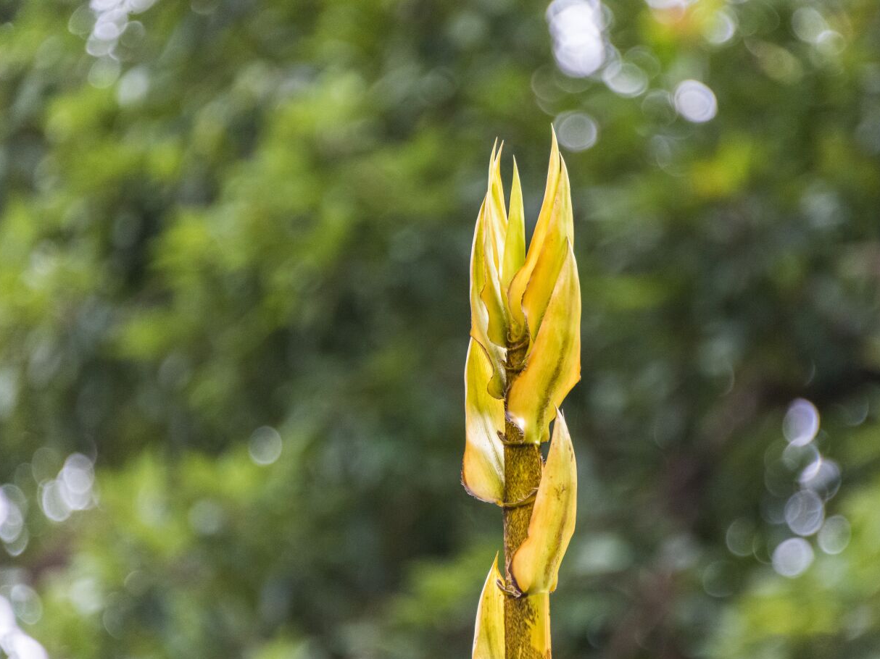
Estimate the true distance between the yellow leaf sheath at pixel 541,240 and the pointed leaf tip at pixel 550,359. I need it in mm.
82

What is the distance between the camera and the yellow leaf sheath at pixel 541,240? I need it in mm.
1165

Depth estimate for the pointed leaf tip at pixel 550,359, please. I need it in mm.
1150

